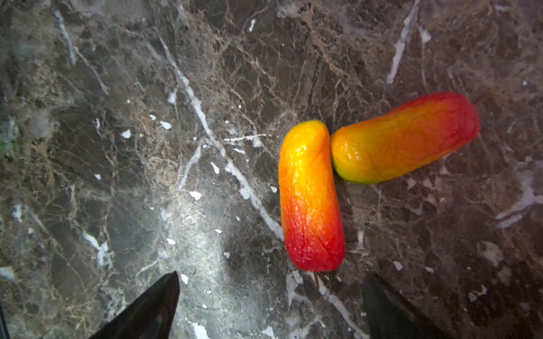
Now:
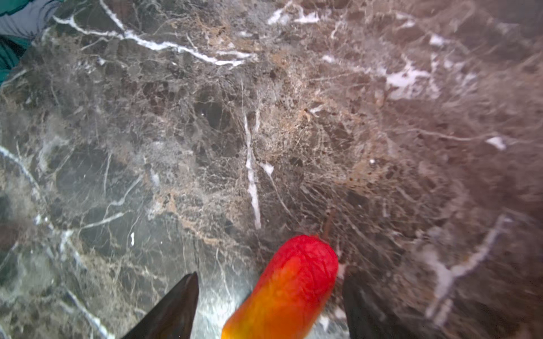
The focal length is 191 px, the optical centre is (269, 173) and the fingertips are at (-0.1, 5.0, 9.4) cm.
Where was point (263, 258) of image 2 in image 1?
[381, 109]
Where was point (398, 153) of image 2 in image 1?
out of view
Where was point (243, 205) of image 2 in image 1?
[383, 55]
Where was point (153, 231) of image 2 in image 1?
[278, 30]
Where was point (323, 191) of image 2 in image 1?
[466, 84]
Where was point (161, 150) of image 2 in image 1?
out of view
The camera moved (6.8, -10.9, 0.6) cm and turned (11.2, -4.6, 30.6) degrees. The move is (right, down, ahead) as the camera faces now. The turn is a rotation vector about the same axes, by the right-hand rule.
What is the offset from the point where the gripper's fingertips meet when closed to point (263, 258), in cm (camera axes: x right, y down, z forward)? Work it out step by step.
Same point in image 1: (381, 109)
Lens distortion: small
Corrected for the turn = (381, 109) rotated by (-11.2, 4.6, -30.6) degrees = (355, 95)
Parallax in y = 95 − 258 = -163 px
Pixels from centre = 95 − 173 = -78 px
Depth = (focal length × move down − pixels from centre × move ahead) ÷ parallax = (191 × (-10.9) − (-78) × 0.6) ÷ (-163) = (-2081.9 − (-46.8)) ÷ (-163) = -2035.1 ÷ (-163) = 12.5 cm
Right of the camera ≈ -0.4 cm
Down from the camera ≈ 5.2 cm
From the fingertips = (right, down, depth) − fingertips = (-0.4, 5.2, 12.5) − (-0.1, 5.0, 9.4) = (-0.3, 0.2, 3.1) cm
Is that point where the fingertips would close? no
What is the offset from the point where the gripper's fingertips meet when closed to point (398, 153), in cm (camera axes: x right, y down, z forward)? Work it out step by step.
Same point in image 1: out of view, so can't triangulate
Depth ≈ 12.7 cm
Right of the camera = (x − centre x) × depth ÷ focal length = (398 − 269) × 12.7 ÷ 191 = 8.6 cm
Down from the camera = (y − centre y) × depth ÷ focal length = (153 − 173) × 12.7 ÷ 191 = -1.3 cm
From the fingertips = (right, down, depth) − fingertips = (8.6, -1.3, 12.7) − (-0.1, 5.0, 9.4) = (8.7, -6.3, 3.3) cm
Is that point where the fingertips would close? no
